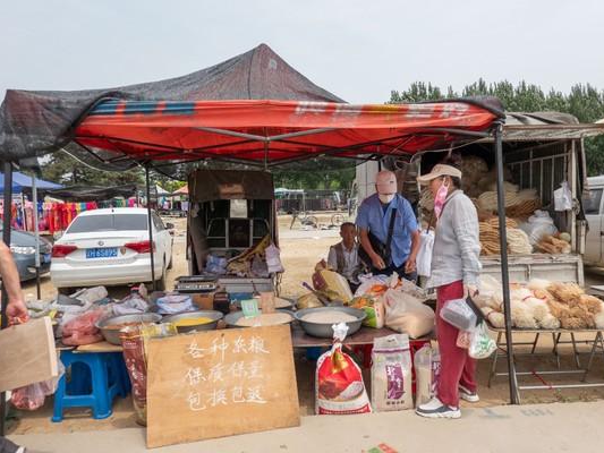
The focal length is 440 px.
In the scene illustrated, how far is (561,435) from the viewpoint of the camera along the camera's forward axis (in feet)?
9.89

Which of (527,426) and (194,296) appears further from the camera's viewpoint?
(194,296)

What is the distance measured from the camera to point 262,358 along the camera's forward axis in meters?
3.21

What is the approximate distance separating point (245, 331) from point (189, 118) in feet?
5.21

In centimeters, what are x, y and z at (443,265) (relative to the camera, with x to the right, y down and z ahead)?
(102, 28, 315)

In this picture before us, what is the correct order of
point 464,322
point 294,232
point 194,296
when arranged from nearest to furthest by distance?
point 464,322 < point 194,296 < point 294,232

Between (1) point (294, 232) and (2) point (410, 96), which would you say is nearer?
(1) point (294, 232)

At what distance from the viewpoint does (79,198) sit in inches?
691

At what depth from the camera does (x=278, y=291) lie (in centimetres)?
698

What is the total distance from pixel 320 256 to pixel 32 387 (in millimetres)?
10557

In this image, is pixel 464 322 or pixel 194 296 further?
pixel 194 296

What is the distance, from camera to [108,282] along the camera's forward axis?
7.12 m

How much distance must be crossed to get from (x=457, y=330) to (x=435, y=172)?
3.76 ft

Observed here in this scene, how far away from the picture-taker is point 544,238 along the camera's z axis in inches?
252

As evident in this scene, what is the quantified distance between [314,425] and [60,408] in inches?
79.3

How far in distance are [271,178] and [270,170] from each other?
0.73ft

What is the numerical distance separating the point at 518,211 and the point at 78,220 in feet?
24.7

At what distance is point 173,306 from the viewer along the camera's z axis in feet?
12.9

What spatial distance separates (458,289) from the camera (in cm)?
313

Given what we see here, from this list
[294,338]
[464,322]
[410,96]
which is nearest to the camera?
[464,322]

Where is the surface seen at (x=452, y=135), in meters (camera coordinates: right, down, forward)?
(1.42, -0.86, 4.15)

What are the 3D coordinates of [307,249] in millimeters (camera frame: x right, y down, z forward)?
(191, 782, 14804)

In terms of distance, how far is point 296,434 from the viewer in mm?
3026
